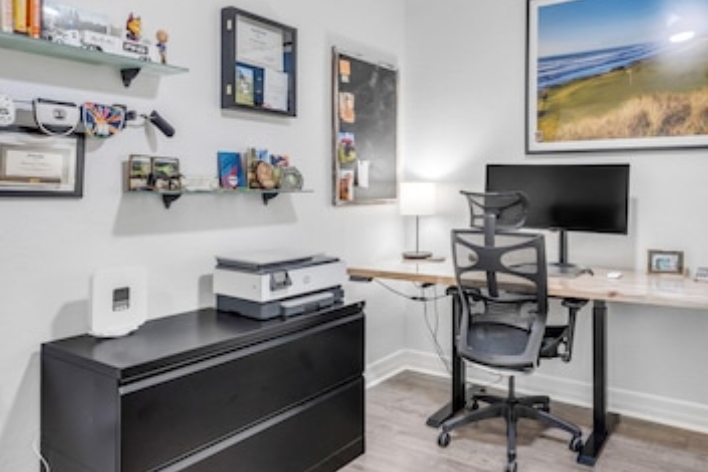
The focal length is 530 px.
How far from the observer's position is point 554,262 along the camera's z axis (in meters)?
2.86

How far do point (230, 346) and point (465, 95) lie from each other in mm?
2081

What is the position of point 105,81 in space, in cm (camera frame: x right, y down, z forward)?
(-89, -59, 214)

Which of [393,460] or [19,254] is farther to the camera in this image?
[393,460]

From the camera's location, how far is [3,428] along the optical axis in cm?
204

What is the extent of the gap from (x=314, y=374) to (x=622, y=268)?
167 cm

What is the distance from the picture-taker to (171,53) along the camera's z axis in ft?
7.65

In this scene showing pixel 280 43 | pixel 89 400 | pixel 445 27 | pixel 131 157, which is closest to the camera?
pixel 89 400

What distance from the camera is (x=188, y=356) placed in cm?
194

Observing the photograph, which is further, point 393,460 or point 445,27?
point 445,27

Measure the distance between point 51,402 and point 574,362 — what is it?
2.38m

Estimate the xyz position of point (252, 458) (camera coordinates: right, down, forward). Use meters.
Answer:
(-0.33, 0.79, 2.14)

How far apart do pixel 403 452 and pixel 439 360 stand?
1.00 metres

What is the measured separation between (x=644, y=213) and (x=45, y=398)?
264 centimetres

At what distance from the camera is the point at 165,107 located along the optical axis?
2.32 metres

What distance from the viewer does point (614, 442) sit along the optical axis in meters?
2.46

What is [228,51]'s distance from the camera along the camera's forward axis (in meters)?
2.48

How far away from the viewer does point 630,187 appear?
2.59 meters

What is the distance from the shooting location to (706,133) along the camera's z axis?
2299mm

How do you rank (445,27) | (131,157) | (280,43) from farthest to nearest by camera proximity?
(445,27) → (280,43) → (131,157)

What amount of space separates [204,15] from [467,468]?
2.30m

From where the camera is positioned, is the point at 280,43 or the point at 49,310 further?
the point at 280,43

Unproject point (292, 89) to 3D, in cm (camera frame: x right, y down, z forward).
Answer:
(-29, -77, 276)
